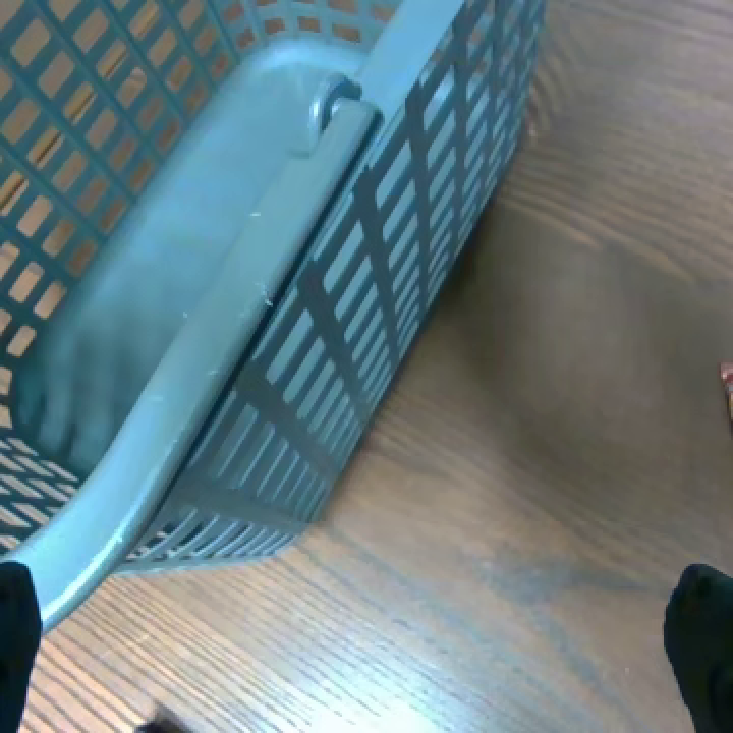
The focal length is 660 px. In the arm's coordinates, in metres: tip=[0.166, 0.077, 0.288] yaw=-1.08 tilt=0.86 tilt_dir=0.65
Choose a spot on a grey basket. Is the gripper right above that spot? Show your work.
Grey basket: at (86, 220)
Going straight down, the gripper lands at: (441, 631)
Error right in the picture ~ -0.223 m
Error up in the picture ~ 0.254 m
Picture right, in the arm's axes = (cos(yaw), sin(yaw)) = (cos(-1.08), sin(-1.08)) = (0.471, -0.882)
Picture up, in the arm's axes = (-sin(yaw), cos(yaw)) = (0.882, 0.471)
Move = error right * picture right + error up * picture up = -0.223 * (0.471, -0.882) + 0.254 * (0.882, 0.471) = (0.119, 0.316) m
Target = tip + move = (0.166, 0.077) + (0.119, 0.316) = (0.285, 0.393) m
Length of the move = sqrt(0.119**2 + 0.316**2) = 0.338 m
Lined up (within 0.02 m)? 0.338 >= 0.02, so no
